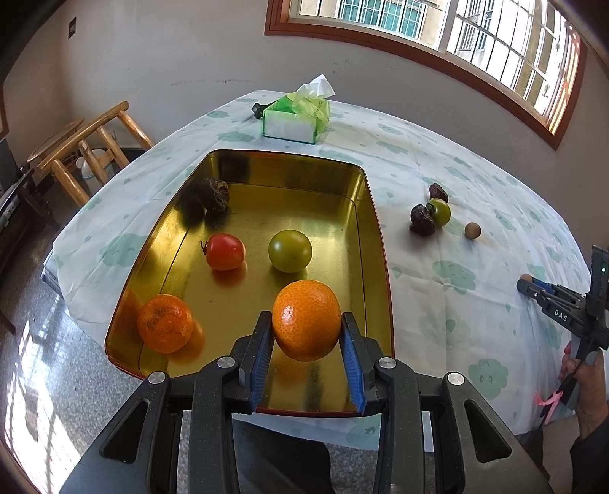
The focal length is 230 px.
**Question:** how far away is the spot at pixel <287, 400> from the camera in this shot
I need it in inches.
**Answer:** 5.5 in.

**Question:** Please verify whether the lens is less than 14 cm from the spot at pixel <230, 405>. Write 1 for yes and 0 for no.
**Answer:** 1

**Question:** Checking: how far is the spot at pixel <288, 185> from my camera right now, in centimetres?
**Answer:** 26.9 cm.

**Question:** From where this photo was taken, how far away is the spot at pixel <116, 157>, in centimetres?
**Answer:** 50.3 cm.

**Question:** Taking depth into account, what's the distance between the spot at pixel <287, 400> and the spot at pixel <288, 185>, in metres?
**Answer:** 0.226 m.

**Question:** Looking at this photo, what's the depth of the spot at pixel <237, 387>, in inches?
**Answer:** 2.7 in.

